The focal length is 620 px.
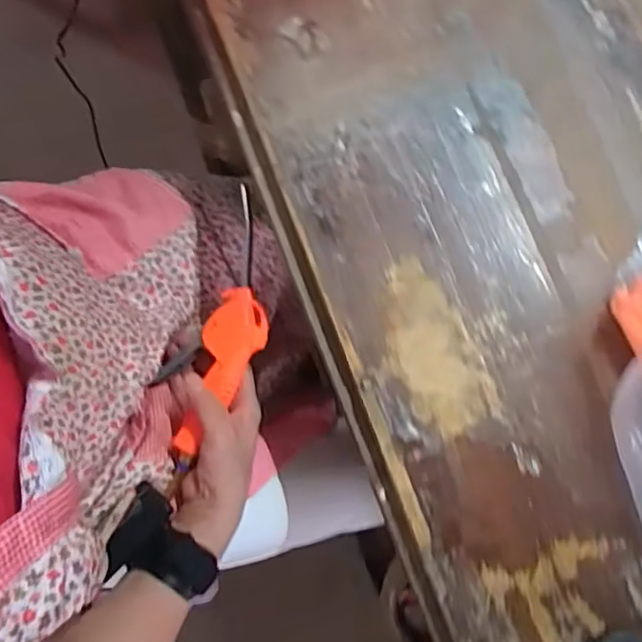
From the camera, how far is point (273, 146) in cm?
47.5

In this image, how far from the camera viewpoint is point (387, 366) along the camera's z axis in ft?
1.447

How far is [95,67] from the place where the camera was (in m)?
1.236

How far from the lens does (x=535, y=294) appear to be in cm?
45.3

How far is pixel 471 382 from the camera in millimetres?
439

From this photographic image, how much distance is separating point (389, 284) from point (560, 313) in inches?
4.92

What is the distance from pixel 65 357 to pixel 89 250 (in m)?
0.155

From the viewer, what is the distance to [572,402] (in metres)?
0.439

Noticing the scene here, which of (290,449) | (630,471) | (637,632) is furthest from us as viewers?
(290,449)

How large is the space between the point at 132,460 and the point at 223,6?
36.9cm

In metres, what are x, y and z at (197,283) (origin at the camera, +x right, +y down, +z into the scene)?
(-0.114, -0.035, 0.573)

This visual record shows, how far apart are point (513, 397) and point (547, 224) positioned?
0.134m

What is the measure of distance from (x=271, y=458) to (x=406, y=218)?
0.238 metres

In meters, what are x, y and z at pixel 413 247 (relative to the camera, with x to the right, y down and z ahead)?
(0.068, -0.054, 0.461)

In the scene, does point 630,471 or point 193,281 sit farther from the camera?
point 193,281

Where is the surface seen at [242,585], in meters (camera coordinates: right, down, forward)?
(-0.147, 0.494, 1.166)

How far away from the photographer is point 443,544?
419 millimetres

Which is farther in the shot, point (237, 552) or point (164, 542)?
point (237, 552)

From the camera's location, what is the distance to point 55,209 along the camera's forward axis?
1.779 feet

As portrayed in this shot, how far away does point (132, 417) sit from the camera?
493 mm

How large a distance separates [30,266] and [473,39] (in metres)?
0.382

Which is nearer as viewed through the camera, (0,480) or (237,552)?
(0,480)

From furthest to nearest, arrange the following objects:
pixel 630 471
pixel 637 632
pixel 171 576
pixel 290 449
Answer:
pixel 290 449
pixel 171 576
pixel 637 632
pixel 630 471
